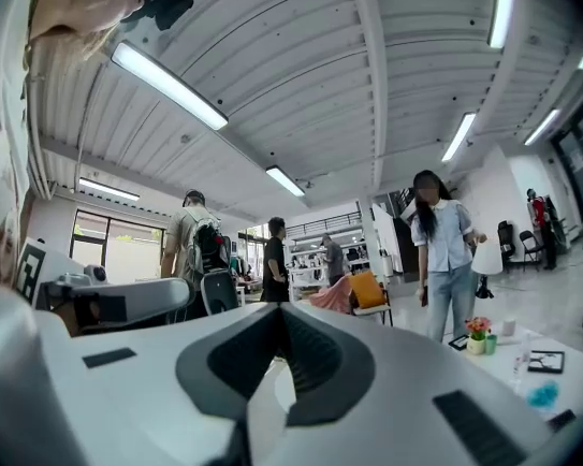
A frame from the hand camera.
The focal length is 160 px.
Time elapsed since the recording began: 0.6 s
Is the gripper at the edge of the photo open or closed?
It cannot be determined clearly.
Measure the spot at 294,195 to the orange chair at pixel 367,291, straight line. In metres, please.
2.88 meters
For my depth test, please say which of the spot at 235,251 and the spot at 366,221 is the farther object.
The spot at 235,251
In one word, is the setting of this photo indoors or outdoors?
Indoors
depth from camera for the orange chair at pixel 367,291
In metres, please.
2.04 meters
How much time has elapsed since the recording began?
The time elapsed since the recording began is 0.6 seconds.
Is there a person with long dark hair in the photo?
Yes.
